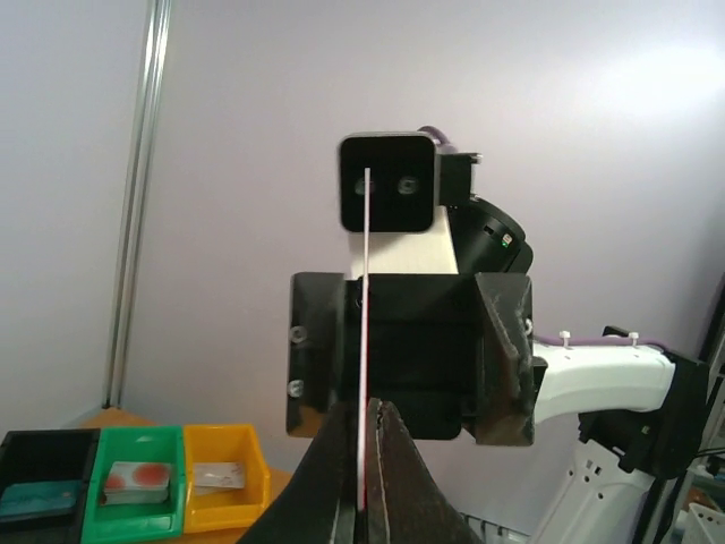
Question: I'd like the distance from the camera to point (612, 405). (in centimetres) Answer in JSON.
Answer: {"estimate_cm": 37.0}

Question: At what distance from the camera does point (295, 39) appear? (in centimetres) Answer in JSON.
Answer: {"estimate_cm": 73.7}

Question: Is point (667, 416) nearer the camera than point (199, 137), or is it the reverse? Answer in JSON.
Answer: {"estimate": "point (667, 416)"}

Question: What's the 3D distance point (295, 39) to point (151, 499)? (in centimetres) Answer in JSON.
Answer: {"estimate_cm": 76.0}

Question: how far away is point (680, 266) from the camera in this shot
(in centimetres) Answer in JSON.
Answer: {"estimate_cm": 65.8}

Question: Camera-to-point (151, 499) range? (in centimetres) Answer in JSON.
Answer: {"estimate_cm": 65.6}

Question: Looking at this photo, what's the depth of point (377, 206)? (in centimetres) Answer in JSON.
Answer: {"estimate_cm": 19.5}

